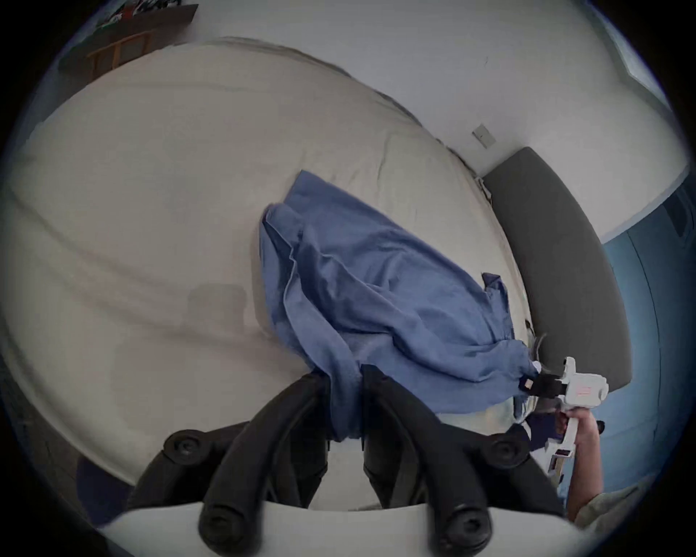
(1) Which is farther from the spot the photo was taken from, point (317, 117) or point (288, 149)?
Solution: Point (317, 117) is further away.
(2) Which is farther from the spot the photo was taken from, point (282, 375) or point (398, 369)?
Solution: Point (398, 369) is further away.
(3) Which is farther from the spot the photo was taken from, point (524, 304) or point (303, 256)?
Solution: Point (524, 304) is further away.
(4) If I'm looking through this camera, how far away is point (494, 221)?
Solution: It's about 90cm away.
